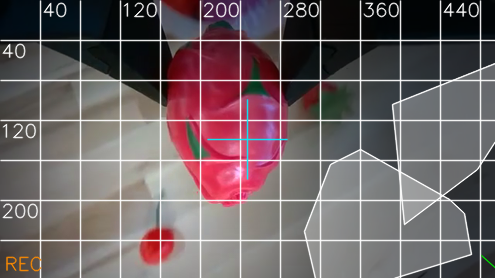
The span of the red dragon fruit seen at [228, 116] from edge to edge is 5 cm.
